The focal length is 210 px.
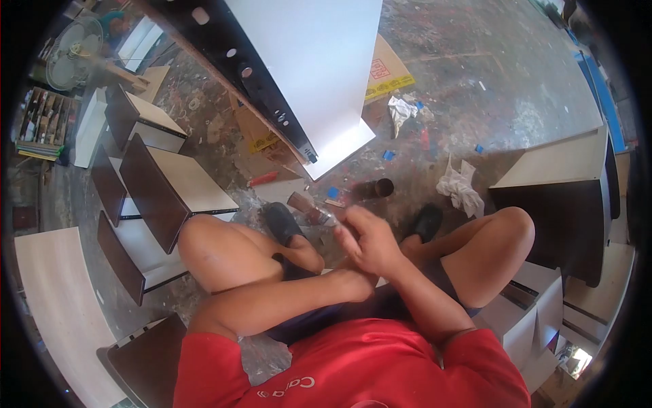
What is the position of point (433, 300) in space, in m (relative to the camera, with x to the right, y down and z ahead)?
(0.204, 0.191, 0.319)

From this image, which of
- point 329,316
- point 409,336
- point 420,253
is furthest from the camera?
point 420,253

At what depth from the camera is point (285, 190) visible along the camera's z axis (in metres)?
0.826

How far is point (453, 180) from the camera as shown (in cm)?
74.6

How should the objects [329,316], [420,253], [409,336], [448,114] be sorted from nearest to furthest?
[409,336] < [329,316] < [420,253] < [448,114]

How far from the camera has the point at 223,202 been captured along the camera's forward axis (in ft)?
2.382

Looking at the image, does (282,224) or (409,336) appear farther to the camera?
(282,224)

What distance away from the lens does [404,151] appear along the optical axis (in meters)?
0.786

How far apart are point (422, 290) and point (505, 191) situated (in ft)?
2.696

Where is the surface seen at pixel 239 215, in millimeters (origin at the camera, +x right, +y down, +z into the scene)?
(-361, 74, 847)

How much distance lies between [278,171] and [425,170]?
1.948 feet

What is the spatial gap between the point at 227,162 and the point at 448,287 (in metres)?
0.938

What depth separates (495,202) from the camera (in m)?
0.749

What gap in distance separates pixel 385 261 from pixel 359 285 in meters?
0.069

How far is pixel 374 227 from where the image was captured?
0.328 meters

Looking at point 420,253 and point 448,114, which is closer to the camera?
point 420,253

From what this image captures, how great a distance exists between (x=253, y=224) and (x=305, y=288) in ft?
1.928

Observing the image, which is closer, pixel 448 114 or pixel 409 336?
pixel 409 336

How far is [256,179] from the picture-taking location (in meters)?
0.828

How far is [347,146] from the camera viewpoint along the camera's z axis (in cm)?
33.0

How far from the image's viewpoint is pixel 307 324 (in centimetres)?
41.8

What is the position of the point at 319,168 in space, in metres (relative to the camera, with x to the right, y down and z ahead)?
(-0.007, -0.049, 0.336)

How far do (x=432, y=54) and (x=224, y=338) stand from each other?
4.276ft
